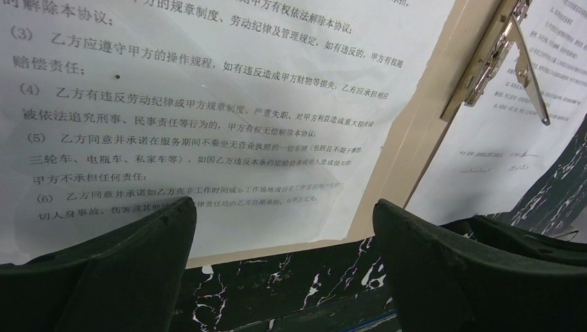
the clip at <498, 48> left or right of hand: right
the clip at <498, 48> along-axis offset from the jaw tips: 9.3 cm
